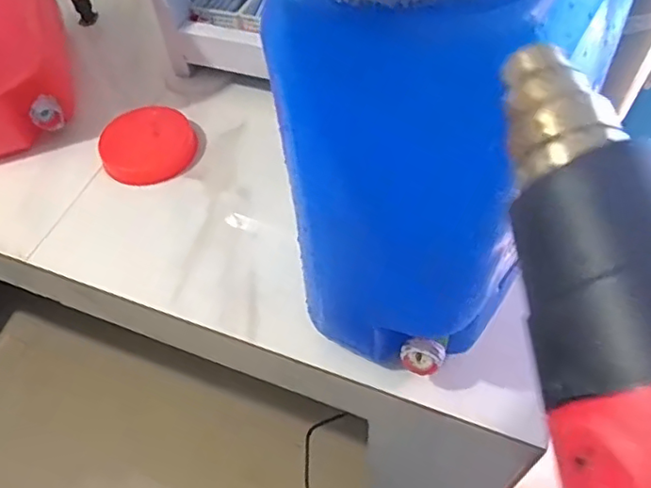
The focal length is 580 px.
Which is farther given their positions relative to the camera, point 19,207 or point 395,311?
point 19,207

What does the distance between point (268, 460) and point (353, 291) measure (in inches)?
41.05

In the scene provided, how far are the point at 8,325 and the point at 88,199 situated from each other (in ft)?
3.611

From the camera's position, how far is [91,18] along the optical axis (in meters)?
0.951

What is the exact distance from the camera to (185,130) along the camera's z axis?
0.750m

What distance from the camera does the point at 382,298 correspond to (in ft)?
1.493

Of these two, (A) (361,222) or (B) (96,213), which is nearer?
(A) (361,222)

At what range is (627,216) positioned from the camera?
17.4 centimetres

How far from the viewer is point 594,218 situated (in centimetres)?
17.7

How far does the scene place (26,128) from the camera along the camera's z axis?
0.756m

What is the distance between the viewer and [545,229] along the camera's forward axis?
0.609 feet

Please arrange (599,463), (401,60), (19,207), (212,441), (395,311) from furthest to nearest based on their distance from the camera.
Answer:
(212,441), (19,207), (395,311), (401,60), (599,463)

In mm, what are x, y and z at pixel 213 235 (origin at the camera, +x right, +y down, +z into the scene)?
(-132, -10, 678)

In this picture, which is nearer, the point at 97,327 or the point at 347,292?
the point at 347,292

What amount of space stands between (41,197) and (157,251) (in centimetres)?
17.6

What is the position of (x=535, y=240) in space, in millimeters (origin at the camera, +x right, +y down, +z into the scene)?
(68, -1, 188)

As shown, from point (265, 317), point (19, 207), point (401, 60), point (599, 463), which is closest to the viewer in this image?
point (599, 463)

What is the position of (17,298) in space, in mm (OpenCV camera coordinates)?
(-864, 152, 1606)

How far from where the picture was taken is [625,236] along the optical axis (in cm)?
17.1

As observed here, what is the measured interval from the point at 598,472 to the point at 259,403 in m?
1.356

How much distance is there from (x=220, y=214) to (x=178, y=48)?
266 millimetres

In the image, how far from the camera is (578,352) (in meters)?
0.169

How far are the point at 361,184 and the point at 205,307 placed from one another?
1.063ft
